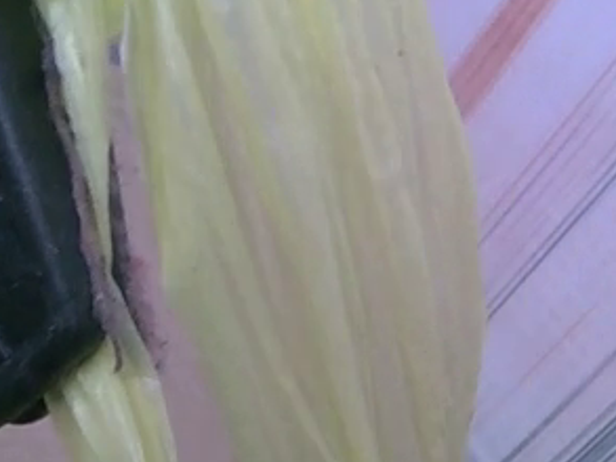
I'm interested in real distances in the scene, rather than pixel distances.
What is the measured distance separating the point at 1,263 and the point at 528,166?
0.557 meters

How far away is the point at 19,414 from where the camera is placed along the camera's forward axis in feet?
0.234

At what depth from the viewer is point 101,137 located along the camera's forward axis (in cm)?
7.2

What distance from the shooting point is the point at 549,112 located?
580 mm

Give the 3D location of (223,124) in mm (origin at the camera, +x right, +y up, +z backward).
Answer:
(-7, 9, -74)

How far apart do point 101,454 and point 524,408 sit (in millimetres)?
558

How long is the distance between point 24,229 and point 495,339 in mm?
571

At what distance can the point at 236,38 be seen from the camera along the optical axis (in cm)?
7.4

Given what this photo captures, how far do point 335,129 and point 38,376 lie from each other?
3.3 centimetres

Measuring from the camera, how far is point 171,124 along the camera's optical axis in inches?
2.88

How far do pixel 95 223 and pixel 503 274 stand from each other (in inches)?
22.01

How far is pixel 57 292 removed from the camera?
0.220ft

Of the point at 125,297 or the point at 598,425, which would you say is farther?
the point at 598,425

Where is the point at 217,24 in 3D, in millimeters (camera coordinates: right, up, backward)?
(-7, 18, -73)

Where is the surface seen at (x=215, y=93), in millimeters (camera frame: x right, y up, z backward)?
(-8, 12, -74)

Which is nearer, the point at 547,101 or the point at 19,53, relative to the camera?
the point at 19,53

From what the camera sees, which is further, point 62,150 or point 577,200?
point 577,200

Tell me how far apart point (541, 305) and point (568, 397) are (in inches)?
2.71

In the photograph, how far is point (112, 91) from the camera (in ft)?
0.240

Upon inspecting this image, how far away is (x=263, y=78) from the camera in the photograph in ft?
0.246

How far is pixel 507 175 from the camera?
0.604 meters
